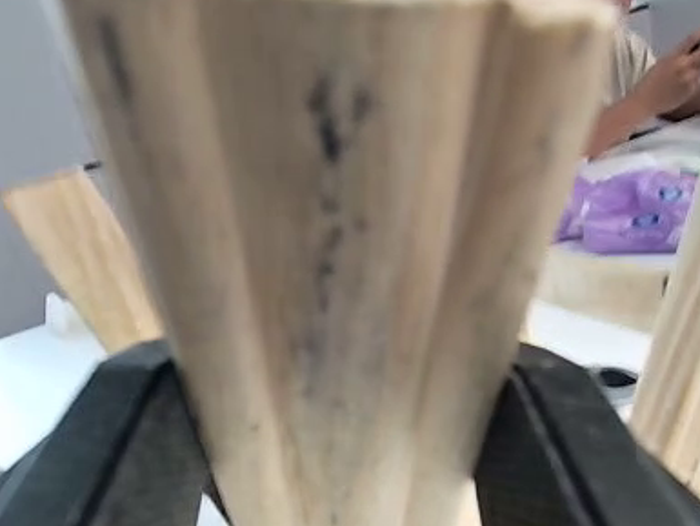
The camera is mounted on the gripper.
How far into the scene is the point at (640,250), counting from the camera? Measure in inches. The depth is 23.3 inches.
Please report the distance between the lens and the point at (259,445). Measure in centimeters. Approximately 7.6 centimeters.
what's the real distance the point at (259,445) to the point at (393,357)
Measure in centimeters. It's about 2.5 centimeters.
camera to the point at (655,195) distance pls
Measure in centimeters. 58.4 centimeters or so.
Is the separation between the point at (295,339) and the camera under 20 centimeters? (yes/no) yes
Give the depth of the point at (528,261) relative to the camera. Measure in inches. Close to 2.5 inches.
